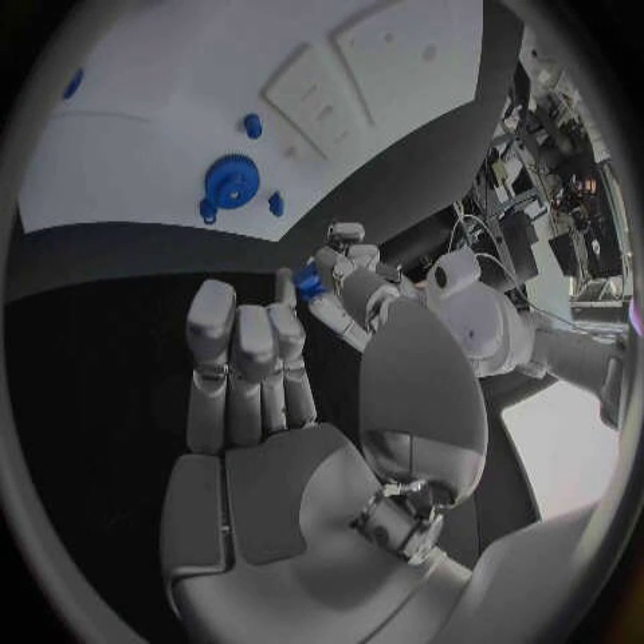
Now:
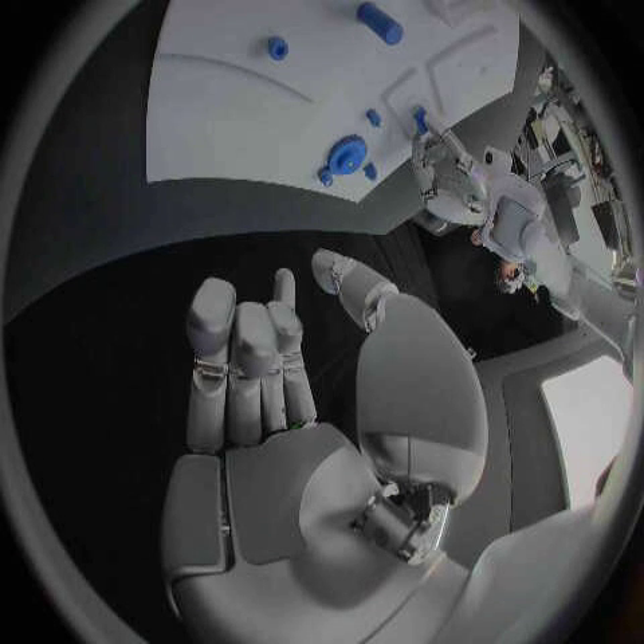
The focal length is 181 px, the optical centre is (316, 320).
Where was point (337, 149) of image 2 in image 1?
[212, 174]
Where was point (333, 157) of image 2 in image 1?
[209, 186]
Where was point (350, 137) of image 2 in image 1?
[230, 157]
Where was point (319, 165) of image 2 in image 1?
[200, 198]
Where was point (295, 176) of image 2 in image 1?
[172, 212]
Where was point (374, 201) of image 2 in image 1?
[302, 241]
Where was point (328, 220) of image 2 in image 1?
[244, 261]
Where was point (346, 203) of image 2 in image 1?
[262, 242]
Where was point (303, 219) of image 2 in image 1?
[209, 260]
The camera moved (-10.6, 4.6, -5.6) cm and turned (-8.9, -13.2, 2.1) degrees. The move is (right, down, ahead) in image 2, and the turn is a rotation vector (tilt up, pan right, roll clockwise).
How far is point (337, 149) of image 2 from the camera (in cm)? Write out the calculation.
In image 1: (212, 174)
Lens distortion: too large to triangulate
Estimated depth ≈ 19.8 cm
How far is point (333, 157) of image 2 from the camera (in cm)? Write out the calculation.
In image 1: (209, 186)
Lens distortion: too large to triangulate
Estimated depth ≈ 20.8 cm
